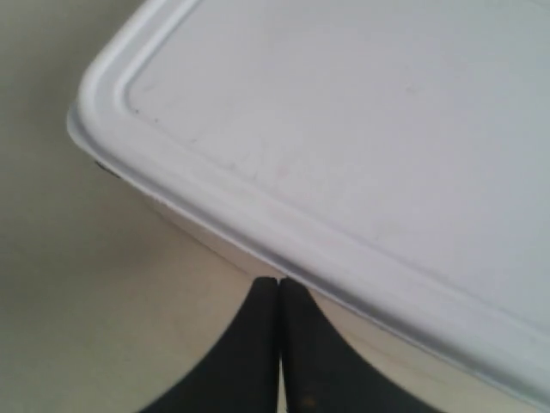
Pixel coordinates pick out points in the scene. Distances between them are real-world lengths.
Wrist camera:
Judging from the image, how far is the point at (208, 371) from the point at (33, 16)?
~253mm
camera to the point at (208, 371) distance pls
~73mm
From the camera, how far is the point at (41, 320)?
~173mm
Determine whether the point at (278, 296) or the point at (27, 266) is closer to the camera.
the point at (278, 296)
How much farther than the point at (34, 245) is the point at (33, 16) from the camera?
~62mm
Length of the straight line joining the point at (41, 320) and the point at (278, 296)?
~121mm
